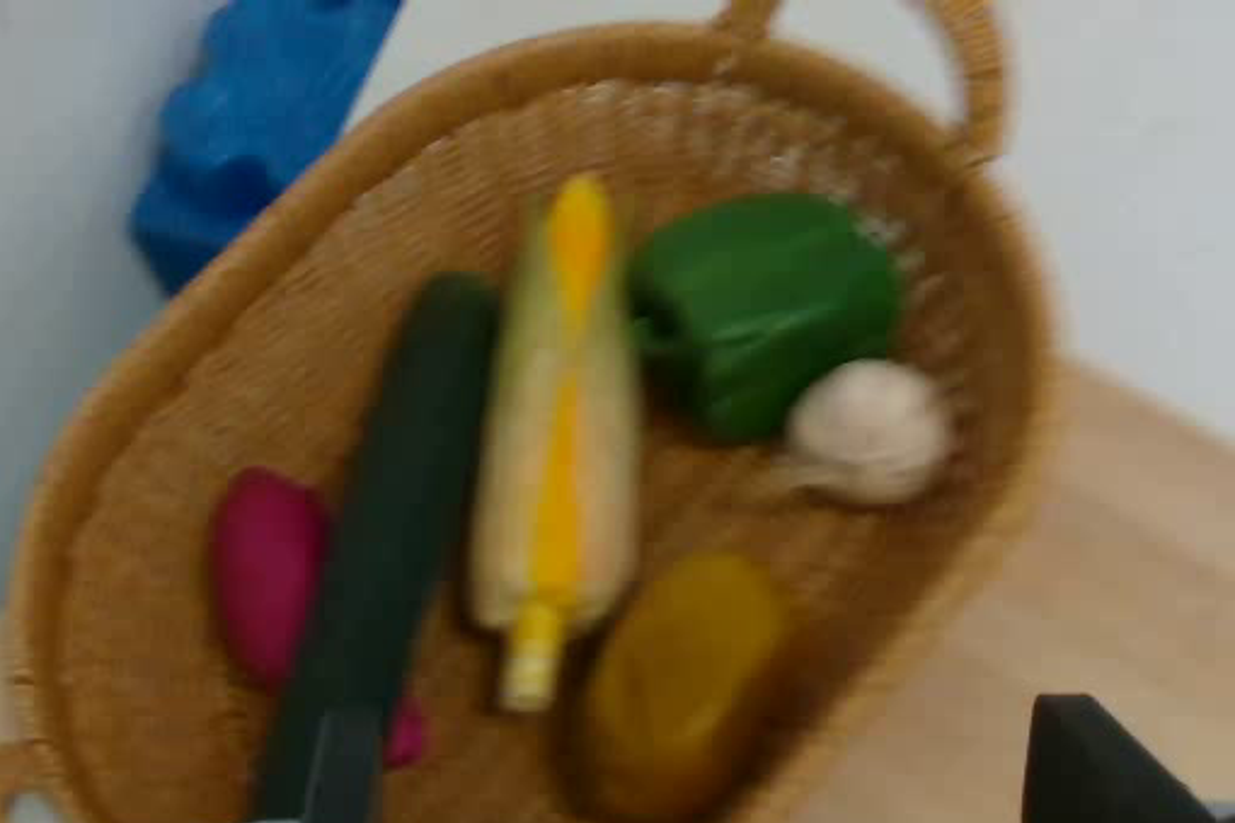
Operator: Could the gripper sweep through the whole left half of the photo and hit the part of the basket near (83, 521)?
Robot: yes
Operator: If paint floods the photo upward from the bottom, does the long dark cucumber stay clear of it longer than the green pepper near (761, 306)?
Robot: no
Operator: Which one, the garlic bulb or the long dark cucumber, is not the rightmost of the two?
Robot: the long dark cucumber
Operator: Seen from the camera, does reaching the garlic bulb from its left put the hand between the long dark cucumber and the garlic bulb?
Robot: yes
Operator: Would turning the camera left swing it away from or toward the basket near (83, 521)?
Robot: toward
Operator: If this photo were rotated 180 degrees, would the corn cob end up to the left or right of the green pepper near (761, 306)?
Robot: right
